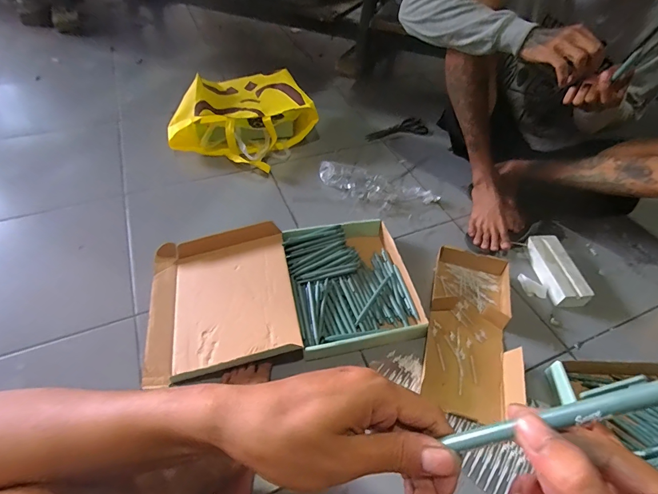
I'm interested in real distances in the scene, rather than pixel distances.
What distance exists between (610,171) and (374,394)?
2.901 ft

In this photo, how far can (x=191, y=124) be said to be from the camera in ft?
3.517

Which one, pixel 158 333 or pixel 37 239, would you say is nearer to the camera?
pixel 158 333

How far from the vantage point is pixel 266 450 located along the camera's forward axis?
0.193 metres

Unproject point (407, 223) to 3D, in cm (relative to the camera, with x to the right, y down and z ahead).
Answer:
(21.3, -6.5, 98.6)

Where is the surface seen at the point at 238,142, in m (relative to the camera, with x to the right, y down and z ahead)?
(-0.260, -0.302, 1.041)

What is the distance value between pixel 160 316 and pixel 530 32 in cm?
88.0

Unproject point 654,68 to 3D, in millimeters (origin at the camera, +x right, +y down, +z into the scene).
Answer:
(686, -376, 760)

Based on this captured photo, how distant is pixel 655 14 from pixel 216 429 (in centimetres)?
102.5

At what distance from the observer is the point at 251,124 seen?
1134 mm

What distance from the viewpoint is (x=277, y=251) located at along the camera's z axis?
0.822 m

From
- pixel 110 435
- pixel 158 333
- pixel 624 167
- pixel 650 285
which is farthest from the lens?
pixel 650 285

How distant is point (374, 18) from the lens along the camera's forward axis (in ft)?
4.316

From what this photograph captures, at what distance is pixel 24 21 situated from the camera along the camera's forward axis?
178.0cm

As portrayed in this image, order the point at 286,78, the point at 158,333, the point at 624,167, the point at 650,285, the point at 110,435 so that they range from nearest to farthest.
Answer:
the point at 110,435 → the point at 158,333 → the point at 624,167 → the point at 650,285 → the point at 286,78

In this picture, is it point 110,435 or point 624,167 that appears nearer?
point 110,435

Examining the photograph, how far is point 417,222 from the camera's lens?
3.248 ft

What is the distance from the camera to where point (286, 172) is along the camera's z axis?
3.602 feet

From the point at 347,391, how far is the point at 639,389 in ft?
0.462

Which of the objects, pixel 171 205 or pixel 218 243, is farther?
pixel 171 205

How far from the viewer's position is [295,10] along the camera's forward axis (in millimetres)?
1547

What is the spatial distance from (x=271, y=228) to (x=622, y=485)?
737 mm

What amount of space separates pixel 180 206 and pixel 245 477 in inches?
27.71
